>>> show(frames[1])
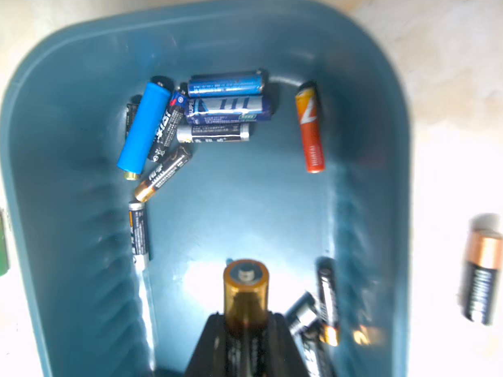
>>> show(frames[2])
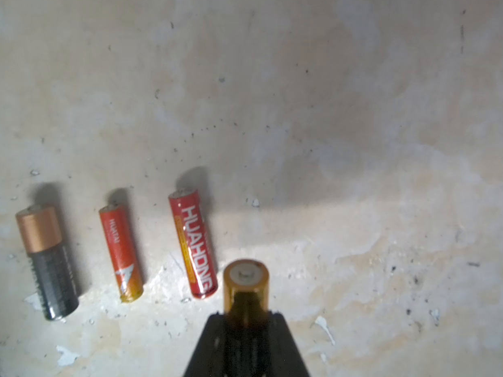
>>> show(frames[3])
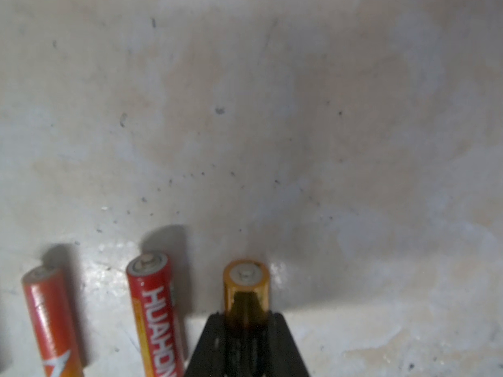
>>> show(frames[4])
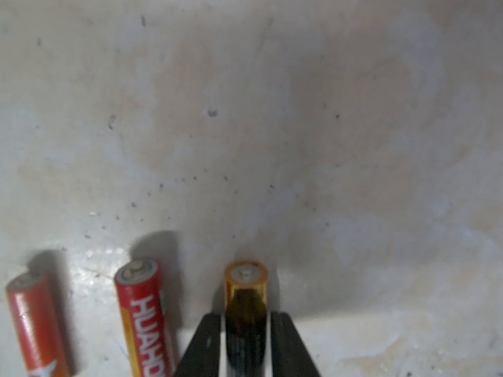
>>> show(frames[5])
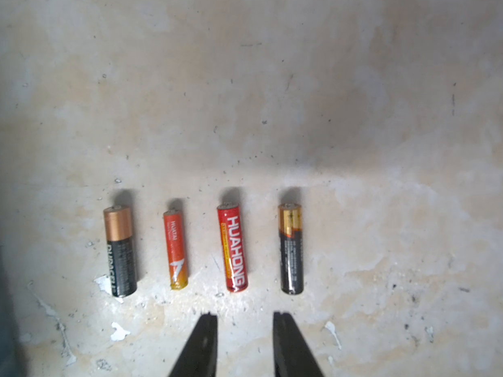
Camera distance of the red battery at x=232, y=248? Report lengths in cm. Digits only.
15.6
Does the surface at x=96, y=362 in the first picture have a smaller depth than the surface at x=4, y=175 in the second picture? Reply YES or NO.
NO.
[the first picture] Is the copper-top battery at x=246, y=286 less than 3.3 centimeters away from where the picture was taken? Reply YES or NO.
NO.
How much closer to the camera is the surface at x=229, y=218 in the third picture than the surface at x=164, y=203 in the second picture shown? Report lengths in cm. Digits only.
3.4
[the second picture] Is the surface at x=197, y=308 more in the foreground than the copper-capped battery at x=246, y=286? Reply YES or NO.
NO.
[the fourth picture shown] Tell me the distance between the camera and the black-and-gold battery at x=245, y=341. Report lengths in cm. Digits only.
8.7
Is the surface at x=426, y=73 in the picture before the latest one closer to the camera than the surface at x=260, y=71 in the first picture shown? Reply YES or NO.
YES.
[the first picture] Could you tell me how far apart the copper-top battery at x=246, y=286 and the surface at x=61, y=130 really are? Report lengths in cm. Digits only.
11.7
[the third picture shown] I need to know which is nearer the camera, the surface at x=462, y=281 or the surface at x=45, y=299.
surface at x=45, y=299
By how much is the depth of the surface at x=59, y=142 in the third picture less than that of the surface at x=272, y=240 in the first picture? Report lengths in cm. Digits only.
9.6
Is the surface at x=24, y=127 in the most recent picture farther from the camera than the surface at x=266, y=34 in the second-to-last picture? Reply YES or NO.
YES.
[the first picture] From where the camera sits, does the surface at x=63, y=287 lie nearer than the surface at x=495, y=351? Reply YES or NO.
YES.
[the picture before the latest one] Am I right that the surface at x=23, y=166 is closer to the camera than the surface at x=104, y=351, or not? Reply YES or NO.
YES.
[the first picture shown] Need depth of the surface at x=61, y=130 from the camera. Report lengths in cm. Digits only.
12.7
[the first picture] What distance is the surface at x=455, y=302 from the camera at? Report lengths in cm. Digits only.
17.4
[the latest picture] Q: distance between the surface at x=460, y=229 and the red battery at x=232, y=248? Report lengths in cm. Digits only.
14.4
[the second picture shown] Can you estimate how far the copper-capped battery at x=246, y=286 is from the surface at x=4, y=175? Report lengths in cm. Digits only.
11.7
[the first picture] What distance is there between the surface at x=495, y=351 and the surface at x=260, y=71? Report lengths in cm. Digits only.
20.7
